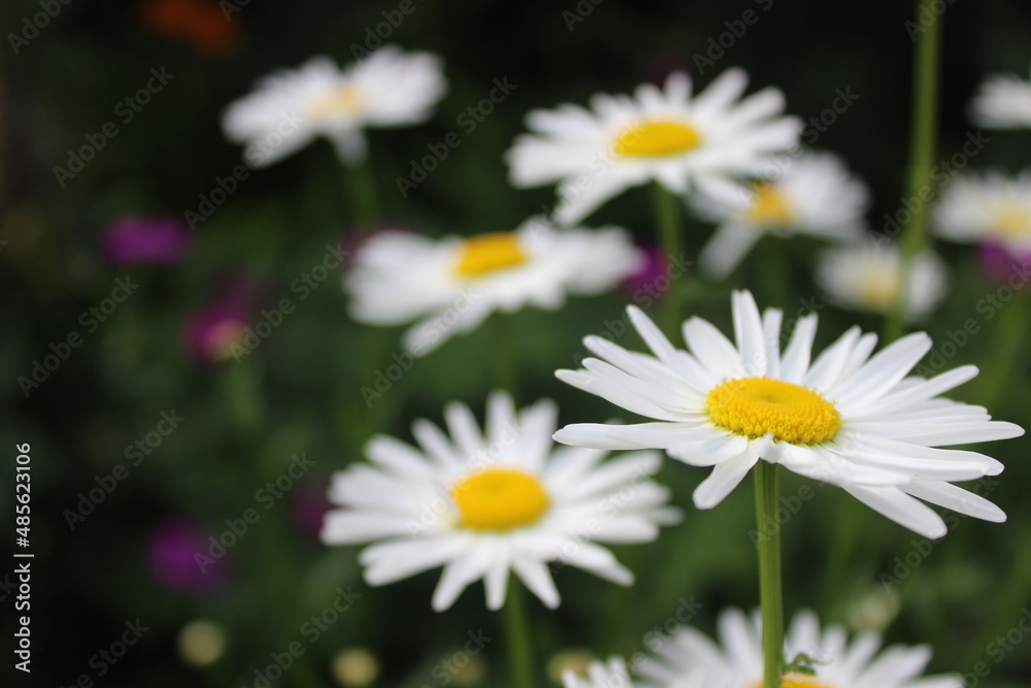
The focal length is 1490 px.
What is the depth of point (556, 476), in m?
0.30
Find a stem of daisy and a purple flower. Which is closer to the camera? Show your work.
Stem of daisy: at (670, 250), depth ≈ 31.1 cm
Purple flower: at (146, 240), depth ≈ 44.6 cm
Compare the depths: 31.1 < 44.6
Answer: stem of daisy
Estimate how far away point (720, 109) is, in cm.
34.2
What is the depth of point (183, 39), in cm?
62.1
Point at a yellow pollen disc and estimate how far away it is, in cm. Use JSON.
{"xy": [772, 411], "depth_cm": 22.0}
